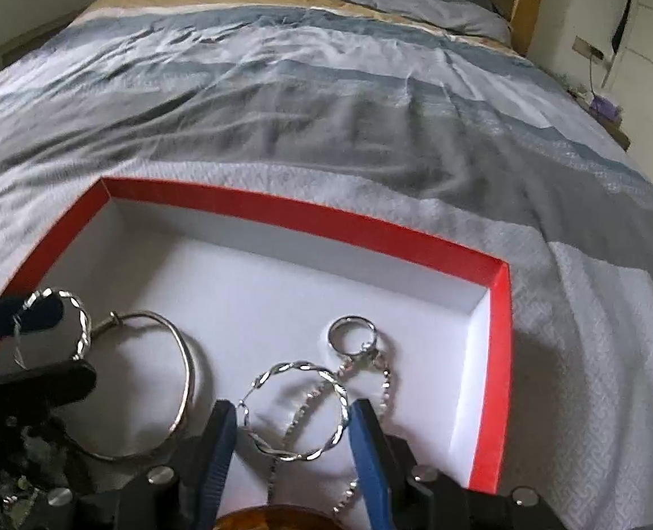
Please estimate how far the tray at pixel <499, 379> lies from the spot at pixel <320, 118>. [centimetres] 23.5
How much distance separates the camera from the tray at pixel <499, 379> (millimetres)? 101
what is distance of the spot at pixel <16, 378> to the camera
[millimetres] 73
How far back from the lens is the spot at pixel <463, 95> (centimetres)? 37.6
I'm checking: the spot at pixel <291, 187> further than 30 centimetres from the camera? nope
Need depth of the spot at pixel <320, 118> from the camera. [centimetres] 26.6
